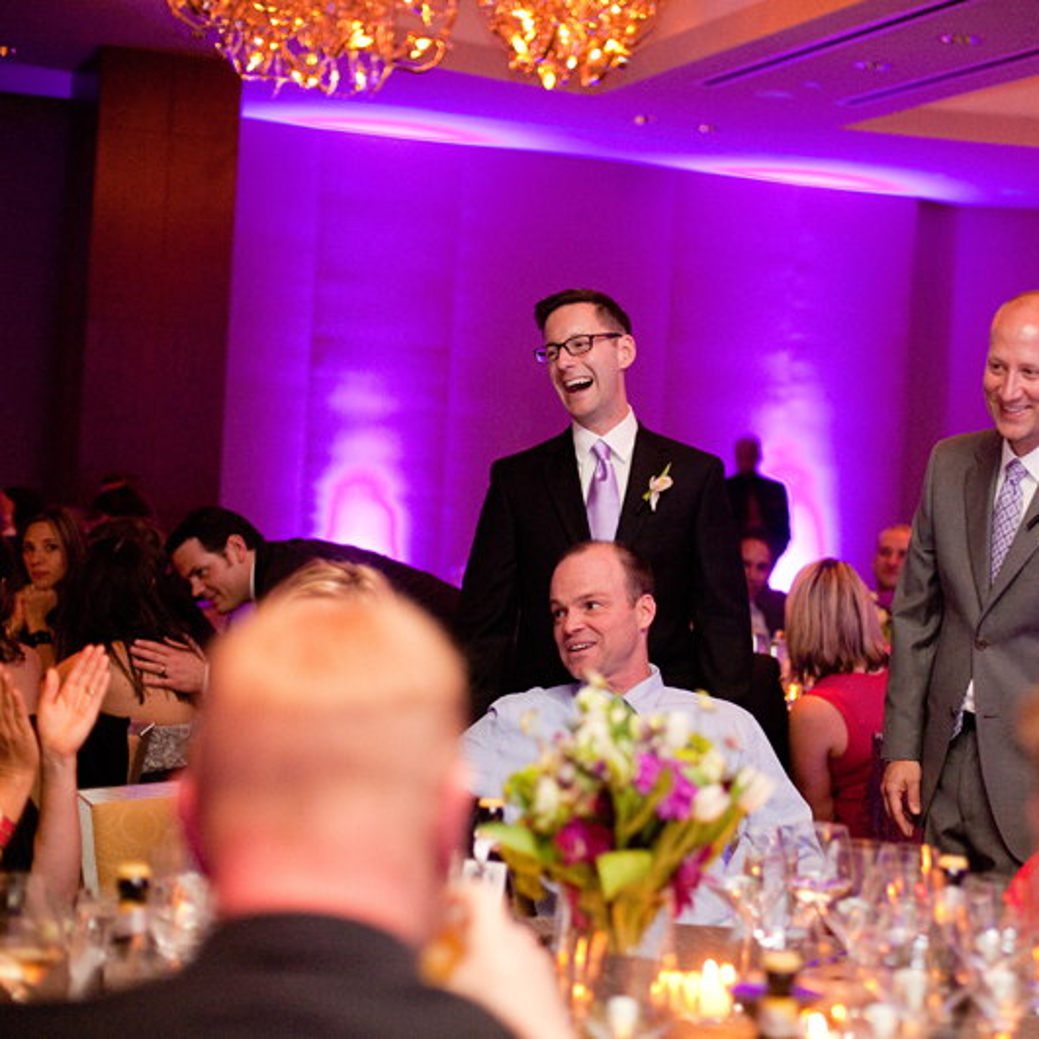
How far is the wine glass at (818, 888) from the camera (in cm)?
231.4
